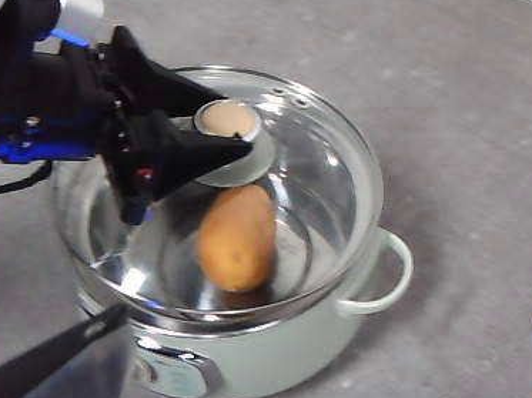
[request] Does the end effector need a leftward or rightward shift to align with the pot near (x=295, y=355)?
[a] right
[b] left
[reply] b
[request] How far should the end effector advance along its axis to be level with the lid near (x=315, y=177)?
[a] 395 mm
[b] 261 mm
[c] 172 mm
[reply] a
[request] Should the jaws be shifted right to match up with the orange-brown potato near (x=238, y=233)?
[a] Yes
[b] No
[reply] b
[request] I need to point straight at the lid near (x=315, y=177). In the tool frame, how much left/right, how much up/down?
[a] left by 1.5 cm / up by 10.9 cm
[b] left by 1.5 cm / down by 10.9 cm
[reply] b
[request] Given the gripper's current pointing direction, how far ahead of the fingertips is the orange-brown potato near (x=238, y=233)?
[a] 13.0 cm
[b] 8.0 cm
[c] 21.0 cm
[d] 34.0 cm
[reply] d
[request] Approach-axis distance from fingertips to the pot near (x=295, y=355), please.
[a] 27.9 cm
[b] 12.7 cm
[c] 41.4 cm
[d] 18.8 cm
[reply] a
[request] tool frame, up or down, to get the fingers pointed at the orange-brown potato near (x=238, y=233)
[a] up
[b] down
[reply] b
